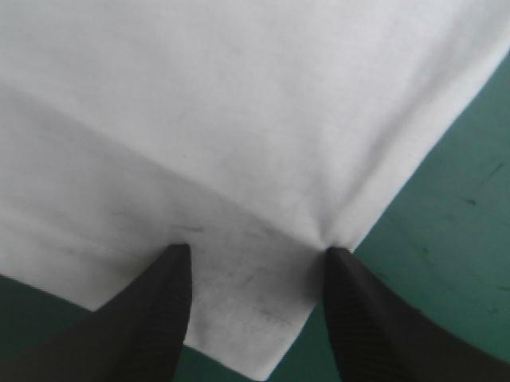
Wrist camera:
(1) what's the in-plane offset to the T-shirt near (x=238, y=119) from the tool tip's line
Answer in mm.
Solution: left: 5, then up: 51
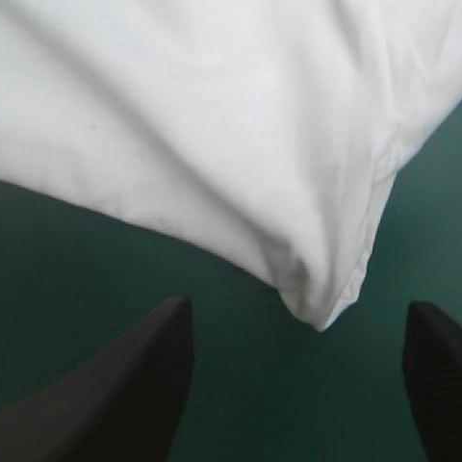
(2) what's the in-plane offset to the T-shirt near (x=228, y=126) from the tool tip's line
Answer in mm.
Solution: left: 27, then up: 37
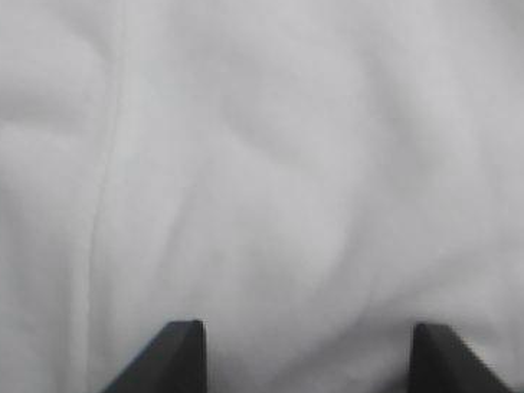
(3) what's the in-plane offset to the white T-shirt near (x=272, y=137) from the tool tip's line
Answer in mm.
Solution: left: 6, then up: 35
